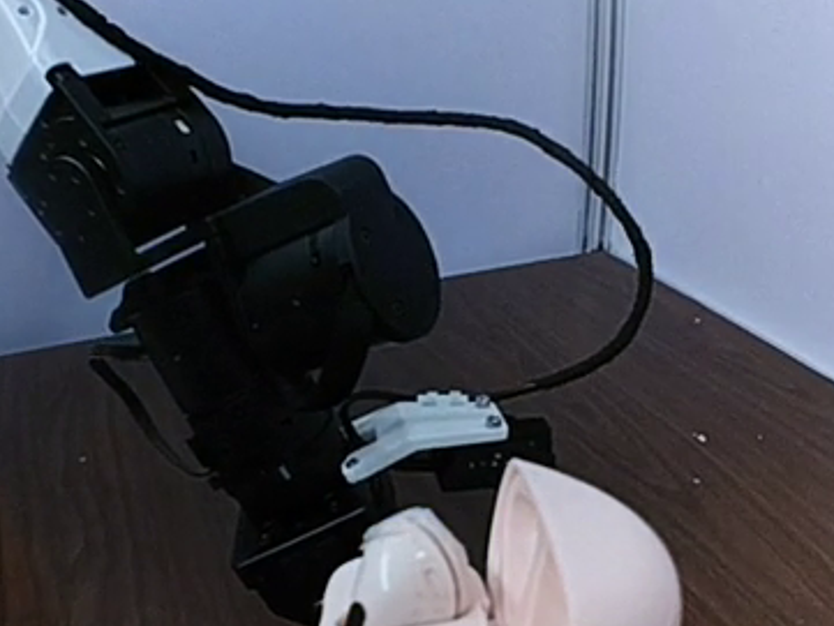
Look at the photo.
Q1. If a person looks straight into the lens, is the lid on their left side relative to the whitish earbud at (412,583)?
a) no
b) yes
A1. b

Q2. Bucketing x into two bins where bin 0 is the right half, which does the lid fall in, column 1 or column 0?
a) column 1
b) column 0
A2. b

